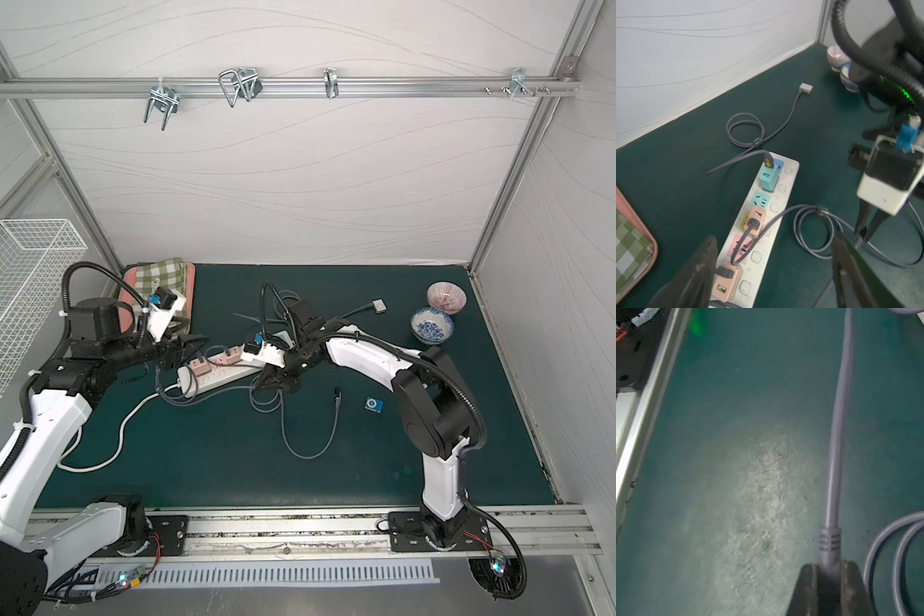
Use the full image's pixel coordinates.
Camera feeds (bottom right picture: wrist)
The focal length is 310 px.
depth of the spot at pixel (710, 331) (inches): 12.8
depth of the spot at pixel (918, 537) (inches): 7.8
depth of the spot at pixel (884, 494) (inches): 8.3
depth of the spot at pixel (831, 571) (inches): 3.8
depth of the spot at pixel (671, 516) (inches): 10.9
